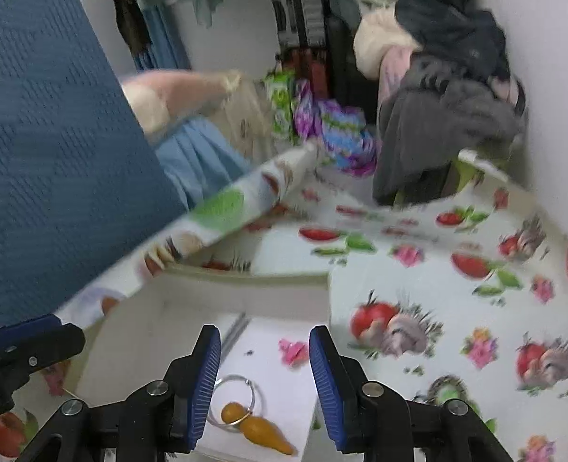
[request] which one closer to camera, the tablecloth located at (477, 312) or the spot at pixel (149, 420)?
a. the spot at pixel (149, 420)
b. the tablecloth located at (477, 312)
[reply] a. the spot at pixel (149, 420)
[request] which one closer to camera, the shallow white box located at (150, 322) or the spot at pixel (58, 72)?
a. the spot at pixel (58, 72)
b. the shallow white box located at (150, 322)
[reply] a. the spot at pixel (58, 72)
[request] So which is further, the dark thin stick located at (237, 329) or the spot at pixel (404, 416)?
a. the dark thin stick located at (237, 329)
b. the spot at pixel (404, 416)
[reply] a. the dark thin stick located at (237, 329)
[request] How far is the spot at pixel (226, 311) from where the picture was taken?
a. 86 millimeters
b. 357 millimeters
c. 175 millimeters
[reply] b. 357 millimeters
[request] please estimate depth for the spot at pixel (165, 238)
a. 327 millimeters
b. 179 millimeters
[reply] a. 327 millimeters
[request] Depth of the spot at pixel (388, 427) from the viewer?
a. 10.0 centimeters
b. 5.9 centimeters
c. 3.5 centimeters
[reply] b. 5.9 centimeters
